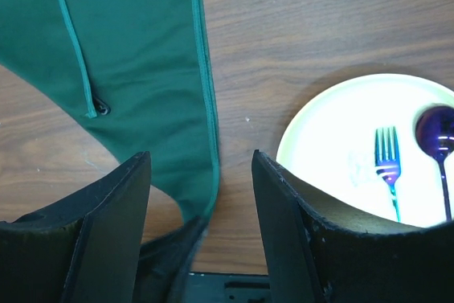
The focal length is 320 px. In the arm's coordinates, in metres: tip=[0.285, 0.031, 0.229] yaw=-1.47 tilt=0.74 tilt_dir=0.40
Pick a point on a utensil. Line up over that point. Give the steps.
Utensil: at (435, 124)
Going straight down, the gripper lands at: (251, 100)
Error right in the picture ~ 0.176 m
Error up in the picture ~ -0.015 m
Picture right, in the arm's axes = (cos(yaw), sin(yaw)) = (cos(-1.47), sin(-1.47)) = (0.101, -0.995)
Picture up, in the arm's axes = (-sin(yaw), cos(yaw)) = (0.995, 0.101)
Move = error right * picture right + error up * picture up = 0.176 * (0.101, -0.995) + (-0.015) * (0.995, 0.101) = (0.003, -0.177) m
New position = tip + move = (0.285, 0.031) + (0.003, -0.177) = (0.288, -0.146) m
Length of the move = sqrt(0.003**2 + (-0.177)**2) = 0.177 m
Lined up before the move (within 0.02 m)? 0.177 >= 0.02, so no
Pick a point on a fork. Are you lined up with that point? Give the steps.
Fork: at (388, 169)
Going straight down, the gripper lands at: (251, 100)
Error right in the picture ~ 0.145 m
Error up in the picture ~ -0.067 m
Picture right, in the arm's axes = (cos(yaw), sin(yaw)) = (cos(-1.47), sin(-1.47)) = (0.101, -0.995)
Picture up, in the arm's axes = (-sin(yaw), cos(yaw)) = (0.995, 0.101)
Move = error right * picture right + error up * picture up = 0.145 * (0.101, -0.995) + (-0.067) * (0.995, 0.101) = (-0.052, -0.151) m
New position = tip + move = (0.285, 0.031) + (-0.052, -0.151) = (0.233, -0.120) m
Length of the move = sqrt((-0.052)**2 + (-0.151)**2) = 0.160 m
Lined up (within 0.02 m)? 0.160 >= 0.02, so no
